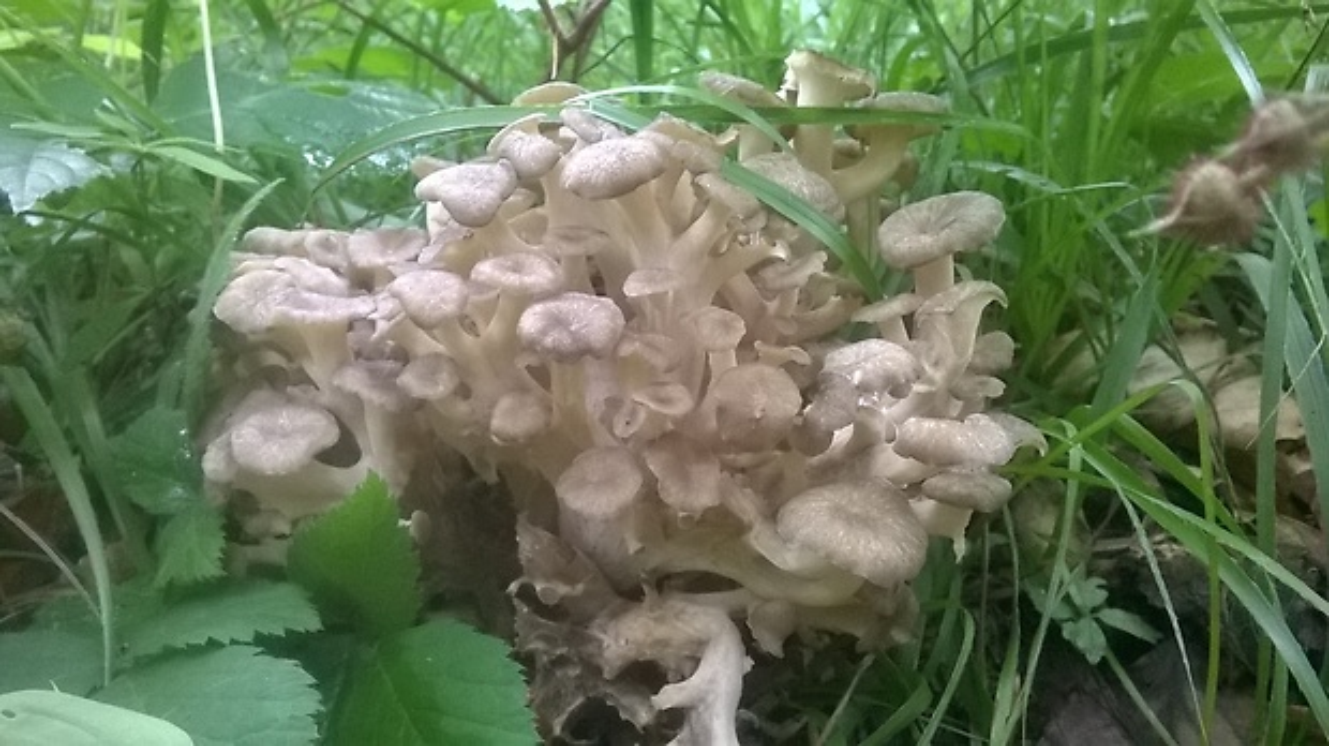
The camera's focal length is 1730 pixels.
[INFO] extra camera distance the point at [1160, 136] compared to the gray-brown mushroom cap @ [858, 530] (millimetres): 152
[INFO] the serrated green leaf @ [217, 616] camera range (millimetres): 394
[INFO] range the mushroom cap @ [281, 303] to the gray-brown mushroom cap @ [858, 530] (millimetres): 148
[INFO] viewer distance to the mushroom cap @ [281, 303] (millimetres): 418
